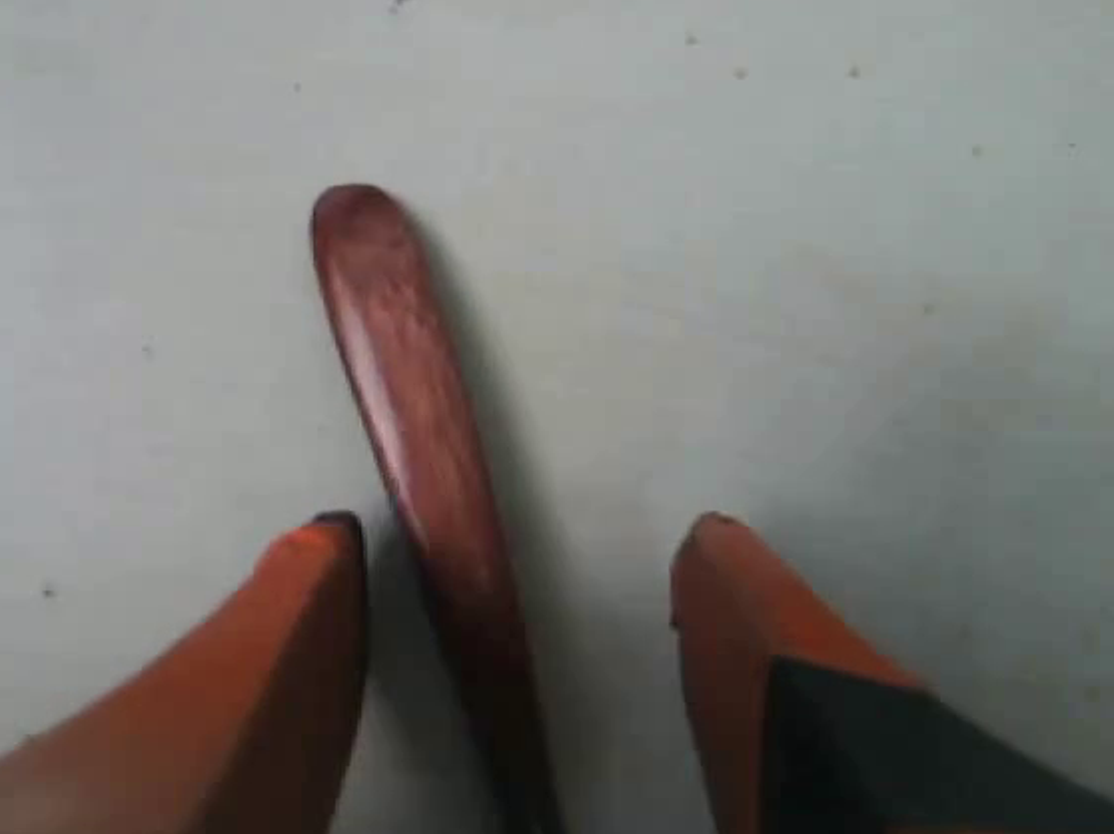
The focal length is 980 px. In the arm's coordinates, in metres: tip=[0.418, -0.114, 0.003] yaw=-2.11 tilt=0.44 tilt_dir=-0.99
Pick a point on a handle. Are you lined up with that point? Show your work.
Handle: pixel (416, 410)
Going straight down, the gripper lands at: (530, 579)
Error right in the picture ≈ -0.014 m
Error up in the picture ≈ 0.021 m
Picture right, in the arm's axes = (cos(yaw), sin(yaw)) = (cos(-2.11), sin(-2.11)) = (-0.513, -0.858)
Picture up, in the arm's axes = (-sin(yaw), cos(yaw)) = (0.858, -0.513)
Move = error right · picture right + error up · picture up = -0.014 · (-0.513, -0.858) + 0.021 · (0.858, -0.513) = (0.025, 0.001) m
Goal = tip + move = (0.418, -0.114) + (0.025, 0.001) = (0.443, -0.113) m
Distance to move = √(0.025² + 0.001²) = 0.025 m
Lined up (within 0.02 m)? 0.025 ≥ 0.02, so no
